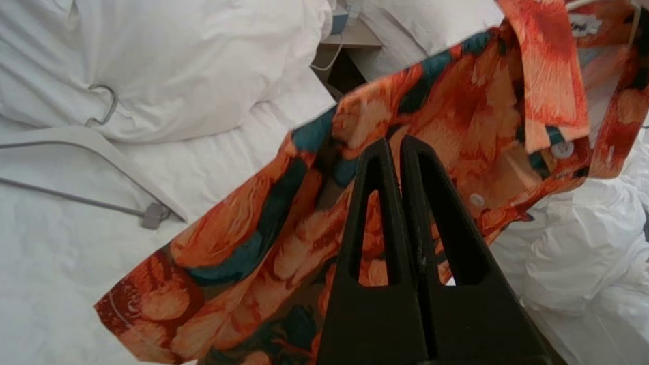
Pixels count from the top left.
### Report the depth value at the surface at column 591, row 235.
It's roughly 112.6 cm from the lens.

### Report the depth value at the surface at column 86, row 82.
It's roughly 88.6 cm from the lens.

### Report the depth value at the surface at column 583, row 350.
It's roughly 120.9 cm from the lens.

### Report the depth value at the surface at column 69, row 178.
It's roughly 85.2 cm from the lens.

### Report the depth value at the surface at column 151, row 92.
It's roughly 93.0 cm from the lens.

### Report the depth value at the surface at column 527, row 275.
It's roughly 123.0 cm from the lens.

